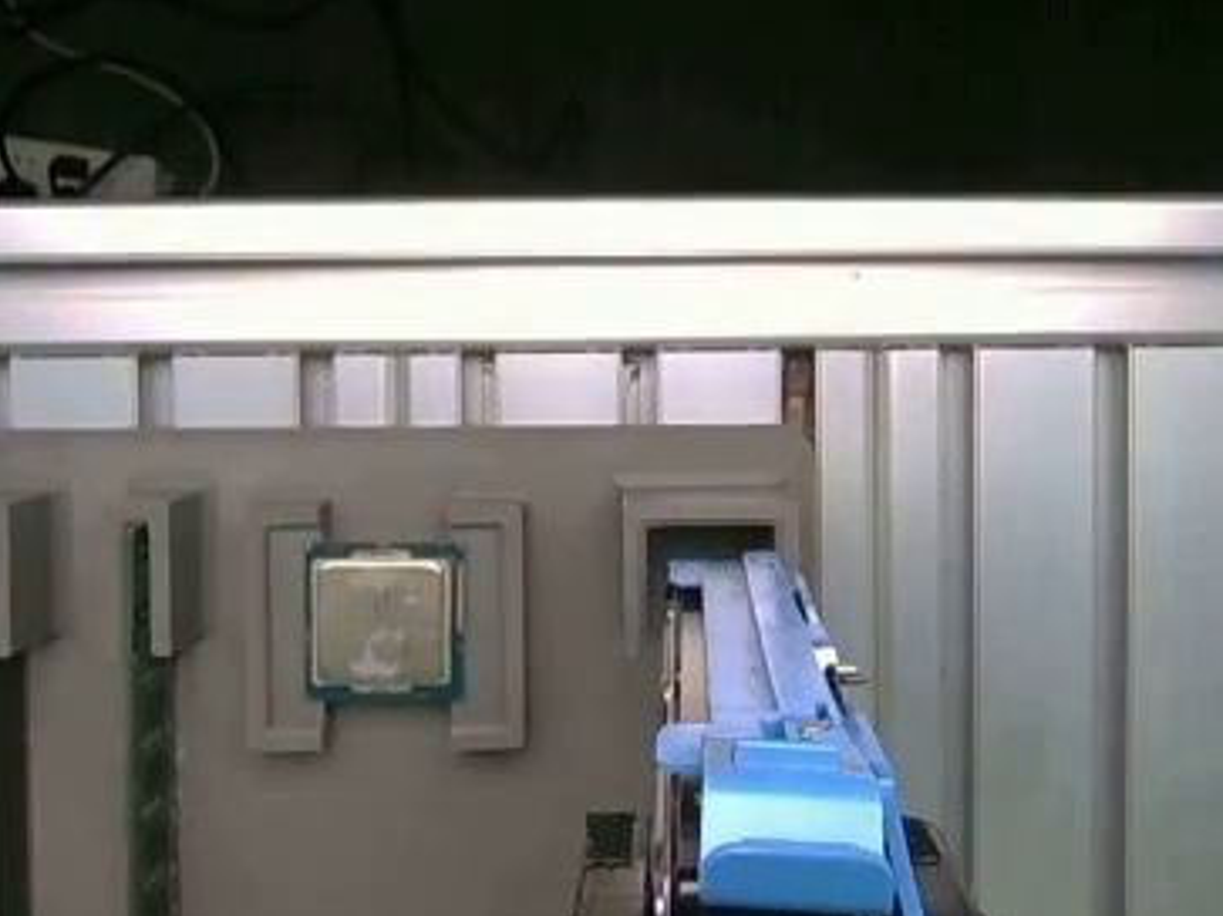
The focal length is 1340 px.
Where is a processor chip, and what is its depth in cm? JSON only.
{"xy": [382, 604], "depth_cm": 31.1}
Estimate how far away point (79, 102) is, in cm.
115.2
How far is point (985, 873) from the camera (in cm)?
34.0
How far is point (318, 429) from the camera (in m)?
0.32
